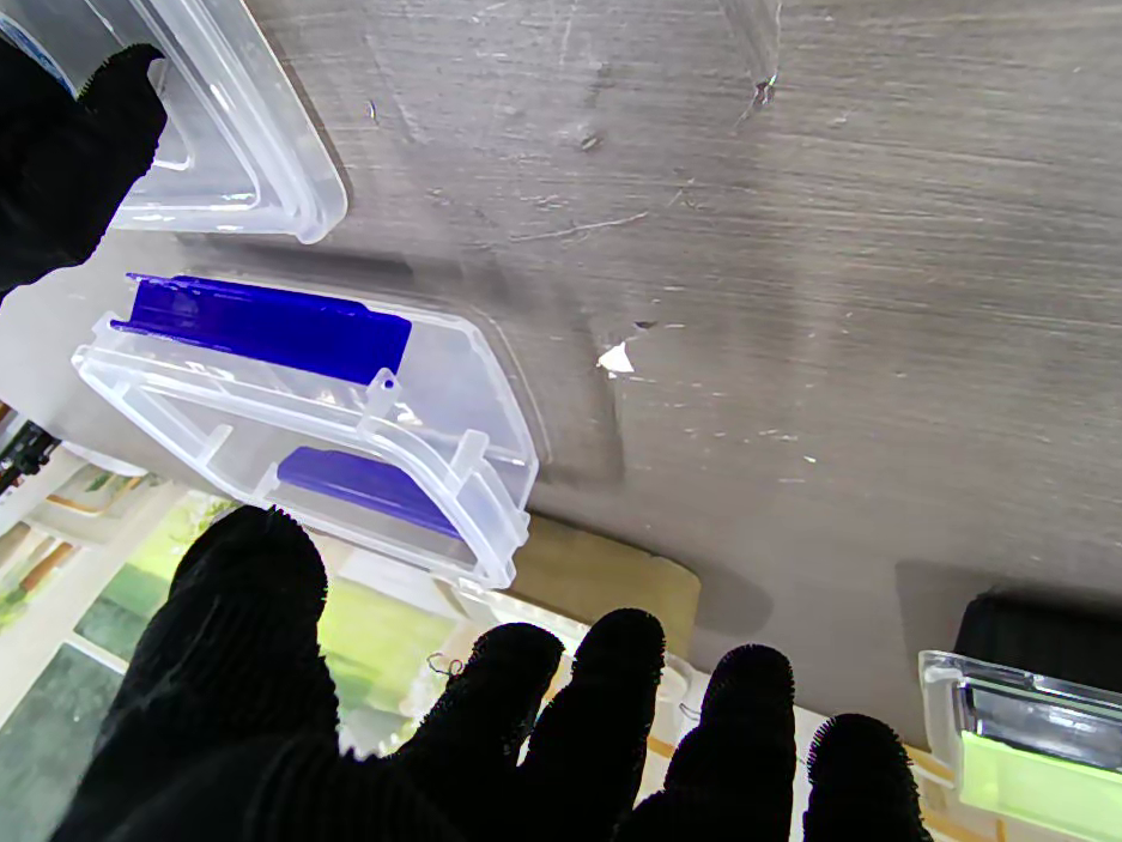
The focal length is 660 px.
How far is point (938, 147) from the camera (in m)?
0.133
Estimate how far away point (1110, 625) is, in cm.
24.0
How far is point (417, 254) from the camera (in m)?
0.238
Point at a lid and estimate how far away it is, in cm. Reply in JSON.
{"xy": [331, 400], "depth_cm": 22.9}
